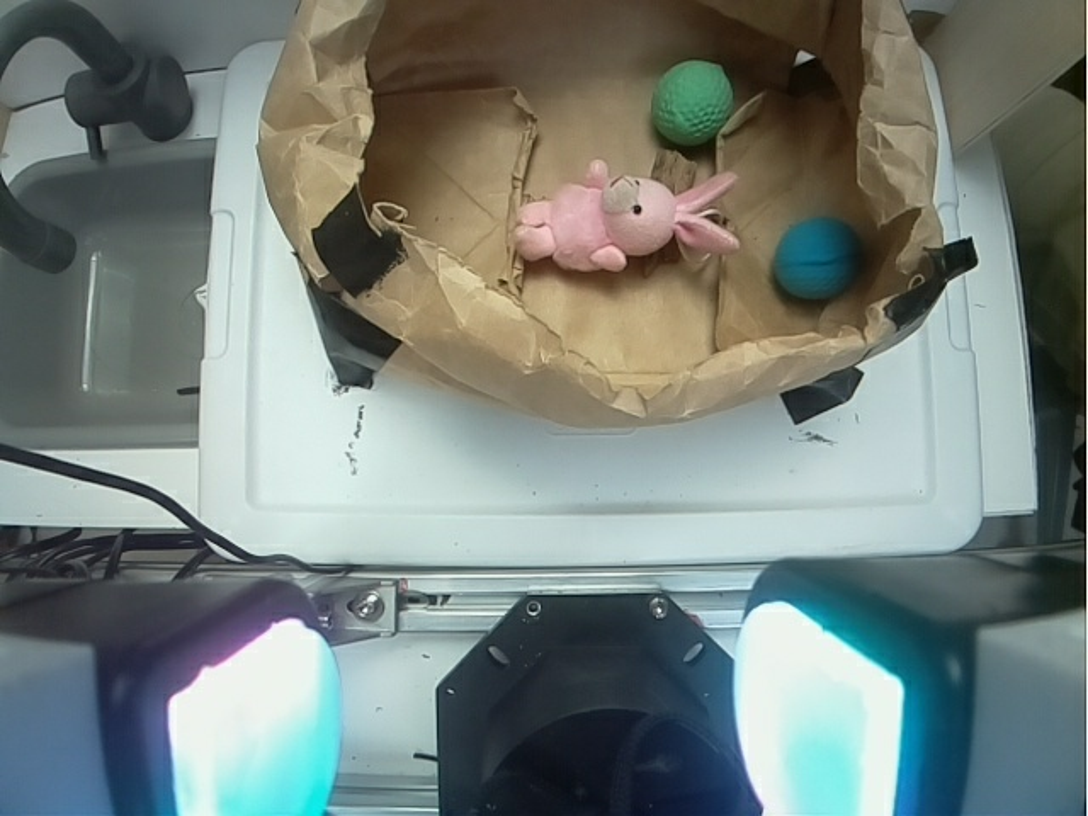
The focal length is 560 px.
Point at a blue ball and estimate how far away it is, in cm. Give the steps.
Position in the image: (818, 259)
Edges: (774, 258), (861, 258)
Apparent size = 861 - 774 = 87 px
Real size ~ 4.0 cm
Depth = focal length * real size / apparent size = 560 * 4.0 / 87 = 25.7 cm
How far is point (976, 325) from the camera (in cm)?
28.8
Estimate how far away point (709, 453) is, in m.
0.284
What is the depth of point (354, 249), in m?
0.176
